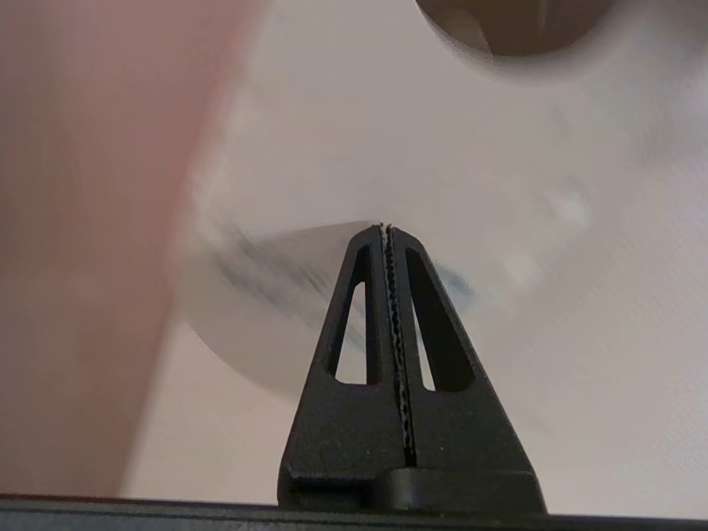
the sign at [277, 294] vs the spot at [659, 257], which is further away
The sign at [277, 294].
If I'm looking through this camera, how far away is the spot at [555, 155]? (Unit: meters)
0.172 m.
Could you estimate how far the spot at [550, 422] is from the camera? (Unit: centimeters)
22.3 cm.
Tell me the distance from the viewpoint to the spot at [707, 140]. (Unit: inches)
6.2 in.
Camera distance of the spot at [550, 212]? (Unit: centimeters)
18.1 cm.
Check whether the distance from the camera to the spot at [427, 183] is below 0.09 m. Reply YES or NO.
NO.
